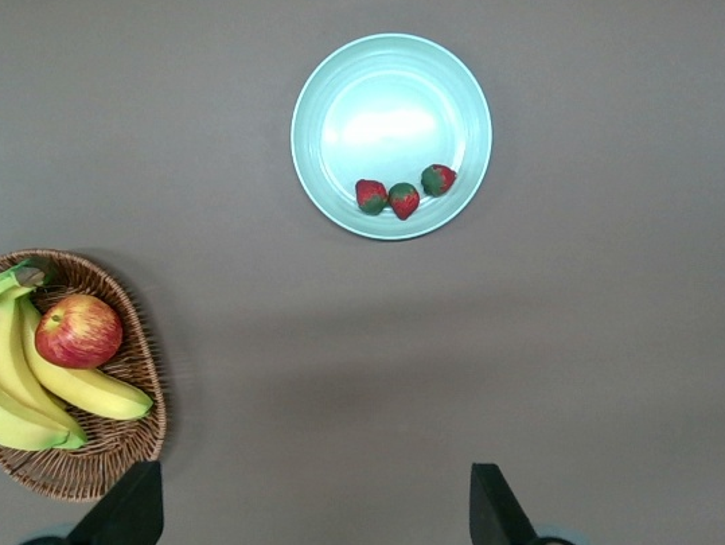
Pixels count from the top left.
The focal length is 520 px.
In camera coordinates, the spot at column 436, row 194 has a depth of 52.3 cm.
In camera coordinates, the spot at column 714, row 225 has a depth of 54.9 cm.
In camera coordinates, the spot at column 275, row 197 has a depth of 54.3 cm.
